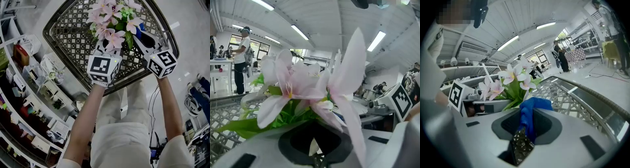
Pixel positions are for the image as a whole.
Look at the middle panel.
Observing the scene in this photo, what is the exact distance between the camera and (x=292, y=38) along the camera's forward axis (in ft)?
11.40

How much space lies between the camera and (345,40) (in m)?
2.47

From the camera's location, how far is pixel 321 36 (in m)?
2.73

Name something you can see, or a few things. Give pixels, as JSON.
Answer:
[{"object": "pot", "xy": [312, 145]}]

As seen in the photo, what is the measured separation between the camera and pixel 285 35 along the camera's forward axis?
310.0 centimetres

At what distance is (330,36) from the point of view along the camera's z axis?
2.56 metres

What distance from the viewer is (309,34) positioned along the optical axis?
2.83m

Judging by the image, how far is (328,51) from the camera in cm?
383.7

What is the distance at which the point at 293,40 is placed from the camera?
3.73 metres
